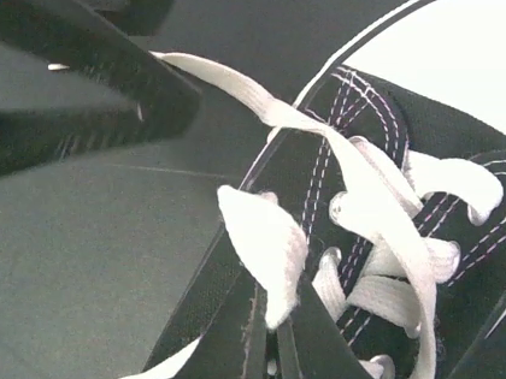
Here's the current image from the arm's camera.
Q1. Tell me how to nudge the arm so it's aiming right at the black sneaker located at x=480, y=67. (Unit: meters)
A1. 0.060 metres right / 0.029 metres up

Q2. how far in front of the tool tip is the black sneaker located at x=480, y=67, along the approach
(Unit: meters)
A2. About 0.059 metres

